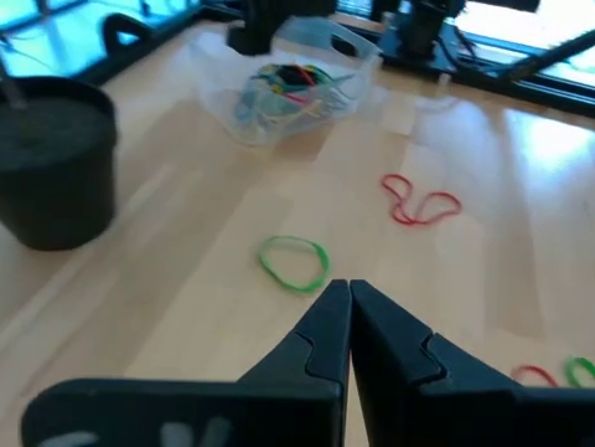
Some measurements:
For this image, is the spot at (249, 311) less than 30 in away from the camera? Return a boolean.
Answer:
True
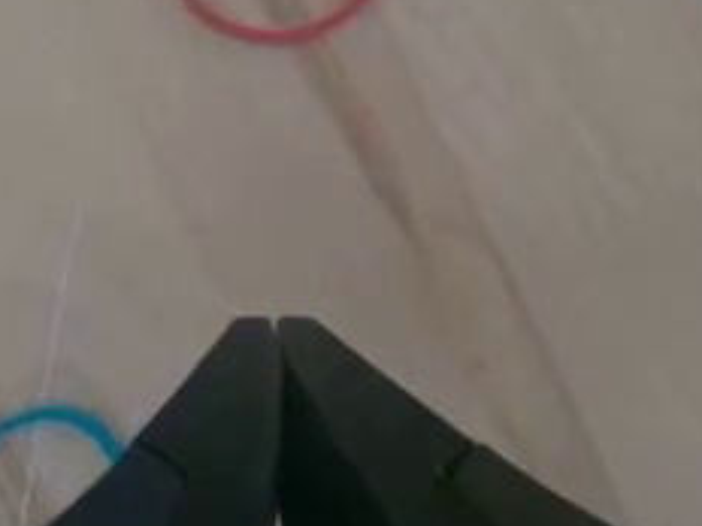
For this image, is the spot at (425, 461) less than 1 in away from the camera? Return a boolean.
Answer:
False
